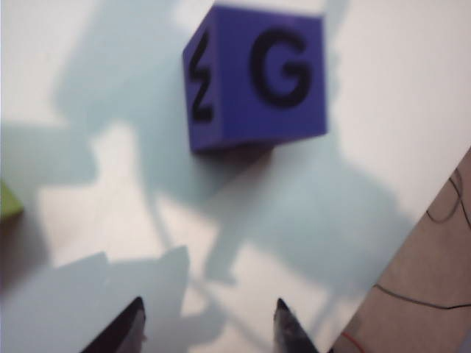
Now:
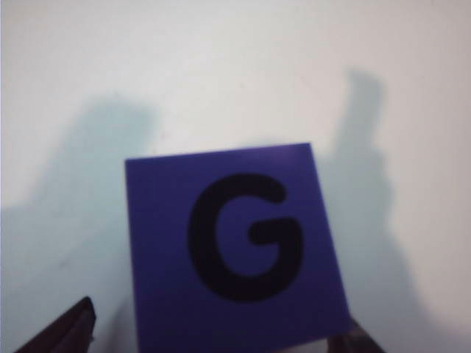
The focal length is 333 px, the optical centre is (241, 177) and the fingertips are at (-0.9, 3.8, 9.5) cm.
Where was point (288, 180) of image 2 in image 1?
[306, 40]
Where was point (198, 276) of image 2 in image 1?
[254, 87]
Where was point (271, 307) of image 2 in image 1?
[290, 113]
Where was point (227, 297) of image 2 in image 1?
[268, 102]
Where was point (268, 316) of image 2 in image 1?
[287, 118]
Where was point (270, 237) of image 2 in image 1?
[294, 72]
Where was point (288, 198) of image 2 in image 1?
[305, 51]
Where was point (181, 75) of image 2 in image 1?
out of view
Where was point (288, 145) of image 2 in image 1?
[308, 19]
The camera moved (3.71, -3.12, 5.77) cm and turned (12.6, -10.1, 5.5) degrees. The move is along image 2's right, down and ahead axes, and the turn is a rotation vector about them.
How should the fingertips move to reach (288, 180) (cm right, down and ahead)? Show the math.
In image 1: (306, 40)
Lens distortion: small
Without the rotation = (306, 40) rotated by (-12.6, 10.1, -5.5) degrees = (353, 107)
Disparity in y = 107 - 180 = -73 px
Pixels from centre = 107 - 177 = -70 px
Depth = (focal length * move down - pixels from centre * move ahead) / disparity = (333 * (-3.12) - (-70) * 5.77) / (-73) = (-1038.96 - (-403.9)) / (-73) = -635.06 / (-73) = 8.7 cm
Right of the camera = (x - centre x) * depth / focal length = (288 - 241) * 8.7 / 333 = 1.2 cm
Down from the camera = (y - centre y) * depth / focal length = (180 - 177) * 8.7 / 333 = 0.1 cm
From the fingertips = (right, down, depth) - fingertips = (1.2, 0.1, 8.7) - (-0.9, 3.8, 9.5) = (2.1, -3.7, -0.8) cm
Between the fingers? no
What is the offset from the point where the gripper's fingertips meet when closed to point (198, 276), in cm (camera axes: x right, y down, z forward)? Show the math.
In image 1: (254, 87)
Lens distortion: small
Without the rotation = (254, 87) rotated by (-12.6, 10.1, -5.5) degrees = (307, 158)
Disparity in y = 158 - 276 = -118 px
Pixels from centre = 158 - 177 = -19 px
Depth = (focal length * move down - pixels from centre * move ahead) / disparity = (333 * (-3.12) - (-19) * 5.77) / (-118) = (-1038.96 - (-109.63)) / (-118) = -929.33 / (-118) = 7.9 cm
Right of the camera = (x - centre x) * depth / focal length = (198 - 241) * 7.9 / 333 = -1.0 cm
Down from the camera = (y - centre y) * depth / focal length = (276 - 177) * 7.9 / 333 = 2.3 cm
From the fingertips = (right, down, depth) - fingertips = (-1.0, 2.3, 7.9) - (-0.9, 3.8, 9.5) = (-0.1, -1.5, -1.6) cm
Between the fingers? no
